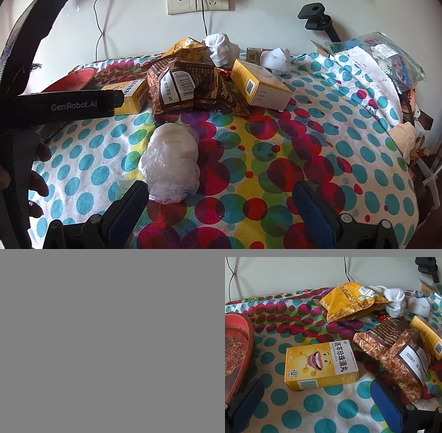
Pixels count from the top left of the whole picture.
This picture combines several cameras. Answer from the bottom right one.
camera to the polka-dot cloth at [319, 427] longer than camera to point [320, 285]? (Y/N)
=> N
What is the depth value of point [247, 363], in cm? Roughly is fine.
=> 14 centimeters
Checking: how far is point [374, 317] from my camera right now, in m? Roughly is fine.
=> 0.26 meters
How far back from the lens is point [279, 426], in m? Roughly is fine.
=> 0.12 meters
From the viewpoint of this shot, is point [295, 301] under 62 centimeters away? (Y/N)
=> Y
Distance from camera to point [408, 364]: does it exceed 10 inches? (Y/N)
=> N
